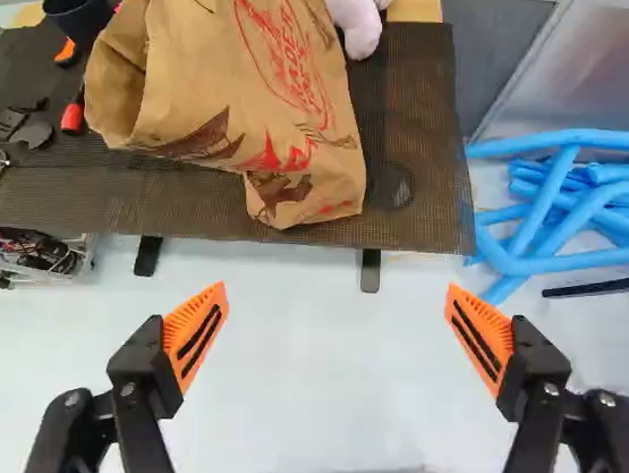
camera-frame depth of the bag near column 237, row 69 Close to 21.6 centimeters.
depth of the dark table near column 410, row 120 Close to 48.9 centimeters.
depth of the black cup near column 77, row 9 Close to 40.7 centimeters.
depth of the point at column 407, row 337 Close to 96.3 centimeters.
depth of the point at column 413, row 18 Close to 59.3 centimeters.
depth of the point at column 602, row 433 Close to 8.3 centimeters.
